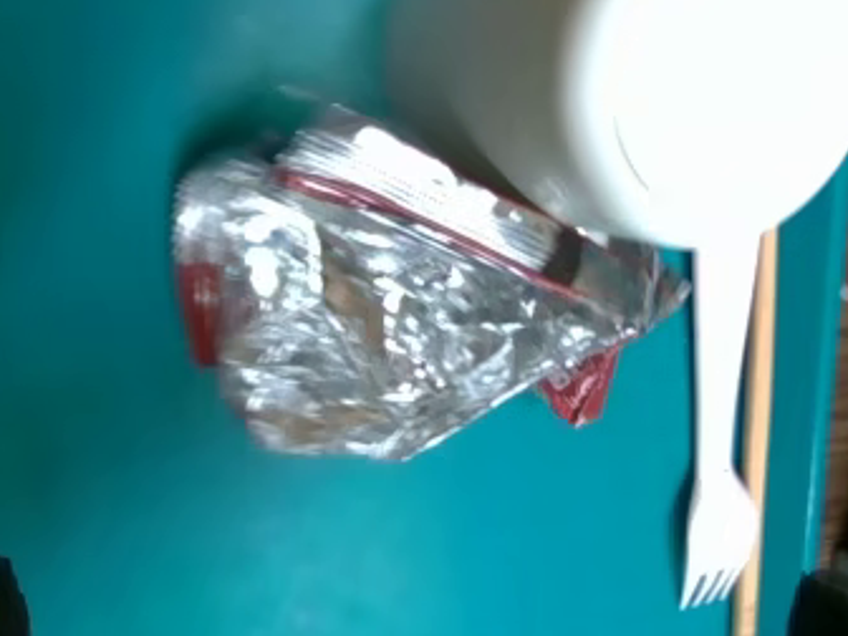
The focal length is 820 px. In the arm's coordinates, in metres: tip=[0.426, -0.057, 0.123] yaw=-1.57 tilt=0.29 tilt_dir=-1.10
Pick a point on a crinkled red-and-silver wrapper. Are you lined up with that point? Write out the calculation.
Crinkled red-and-silver wrapper: pixel (392, 296)
Where the gripper would land: (306, 347)
Offset right in the picture ≈ 0.018 m
Offset up in the picture ≈ 0.010 m
Picture right, in the arm's axes = (cos(yaw), sin(yaw)) = (cos(-1.57), sin(-1.57)) = (0.001, -1.000)
Picture up, in the arm's axes = (-sin(yaw), cos(yaw)) = (1.000, 0.001)
Move = offset right × picture right + offset up × picture up = 0.018 × (0.001, -1.000) + 0.010 × (1.000, 0.001) = (0.010, -0.018) m
Target = tip + move = (0.426, -0.057) + (0.010, -0.018) = (0.436, -0.075) m
Distance to move = √(0.010² + (-0.018)²) = 0.021 m
Lined up (within 0.02 m)? 0.021 ≥ 0.02, so no
